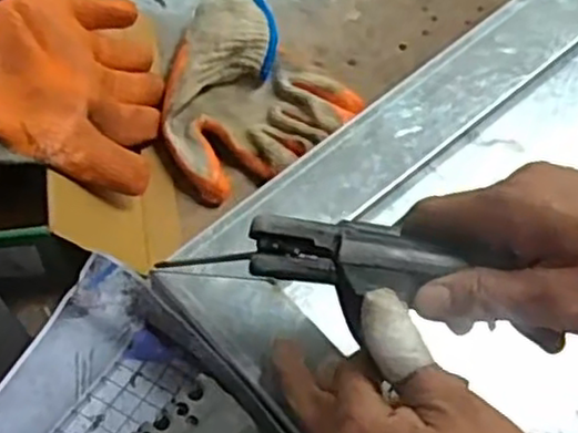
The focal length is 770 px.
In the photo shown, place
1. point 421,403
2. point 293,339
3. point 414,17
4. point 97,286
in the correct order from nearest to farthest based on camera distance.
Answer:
point 421,403 < point 293,339 < point 97,286 < point 414,17

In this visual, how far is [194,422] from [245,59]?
0.948 ft

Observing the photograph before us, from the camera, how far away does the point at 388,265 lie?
14.23 inches

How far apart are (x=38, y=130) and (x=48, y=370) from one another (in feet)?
0.481

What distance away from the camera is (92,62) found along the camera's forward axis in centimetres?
50.3

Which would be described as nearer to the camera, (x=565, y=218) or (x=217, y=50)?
(x=565, y=218)

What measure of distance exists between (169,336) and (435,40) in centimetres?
33.7

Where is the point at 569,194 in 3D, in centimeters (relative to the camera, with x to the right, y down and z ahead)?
(11.7, -0.8, 34.1)

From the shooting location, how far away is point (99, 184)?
0.484 m

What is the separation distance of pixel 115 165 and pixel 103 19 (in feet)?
0.391

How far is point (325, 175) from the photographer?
48.3 centimetres

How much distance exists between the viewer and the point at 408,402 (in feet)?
1.091

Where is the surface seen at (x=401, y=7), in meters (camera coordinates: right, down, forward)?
(0.088, -0.167, 0.659)

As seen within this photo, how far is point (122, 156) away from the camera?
1.605ft

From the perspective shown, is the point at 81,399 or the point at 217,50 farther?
the point at 217,50

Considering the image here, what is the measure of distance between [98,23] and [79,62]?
2.18 inches

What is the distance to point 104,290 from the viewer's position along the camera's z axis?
1.550 feet

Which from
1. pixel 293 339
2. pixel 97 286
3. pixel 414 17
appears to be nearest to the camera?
pixel 293 339

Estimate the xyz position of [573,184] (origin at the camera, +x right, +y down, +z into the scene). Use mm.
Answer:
(121, -13, 349)

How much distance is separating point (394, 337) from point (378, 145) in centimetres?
18.8

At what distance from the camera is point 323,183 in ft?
1.579

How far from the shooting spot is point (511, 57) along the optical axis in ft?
1.790

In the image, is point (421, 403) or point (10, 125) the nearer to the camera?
point (421, 403)
